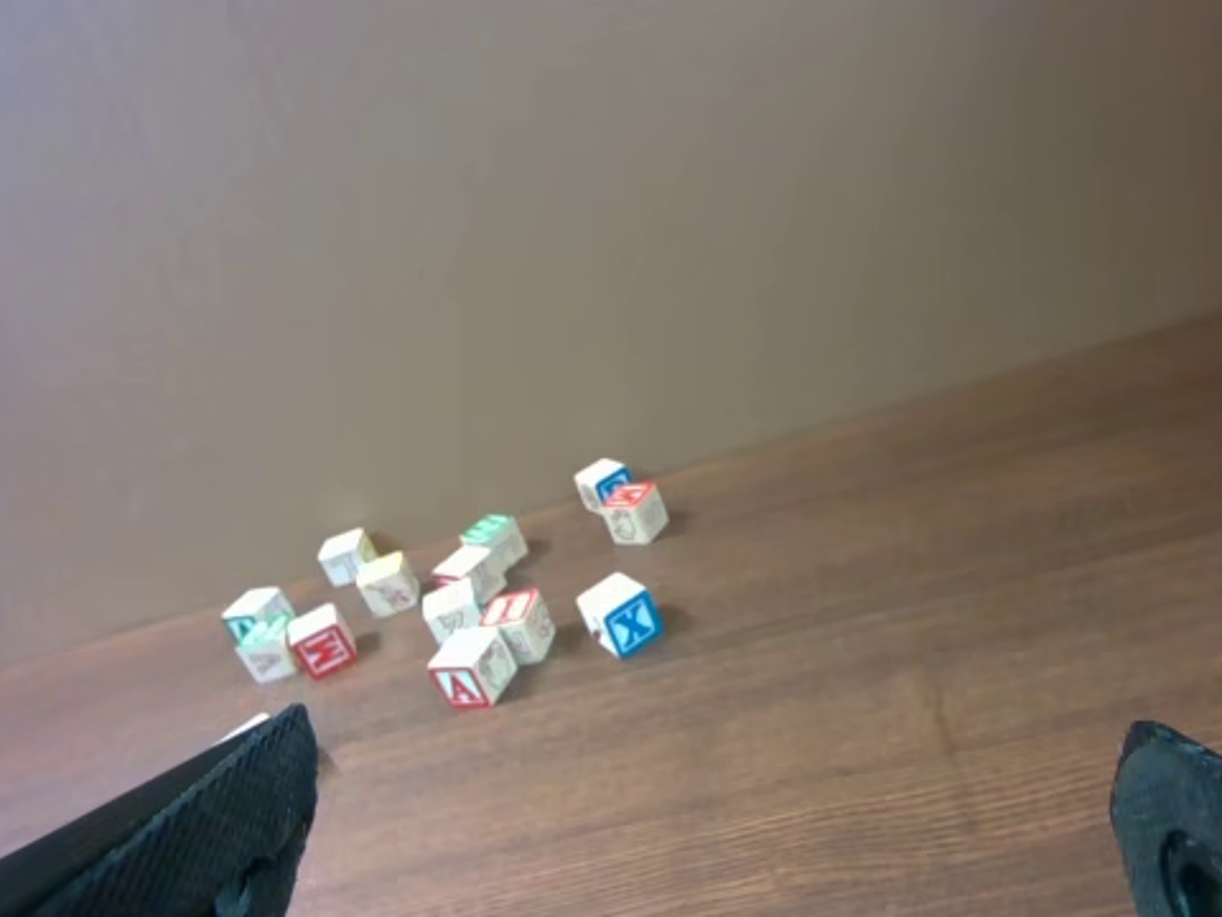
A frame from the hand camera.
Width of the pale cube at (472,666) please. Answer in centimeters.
4.4
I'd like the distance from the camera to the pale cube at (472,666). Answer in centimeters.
42.5
